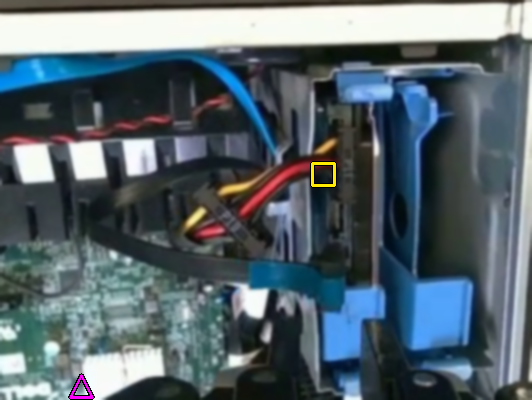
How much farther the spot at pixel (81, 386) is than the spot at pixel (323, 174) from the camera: 5.7 inches.
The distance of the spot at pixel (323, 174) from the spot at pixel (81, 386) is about 8.9 inches.
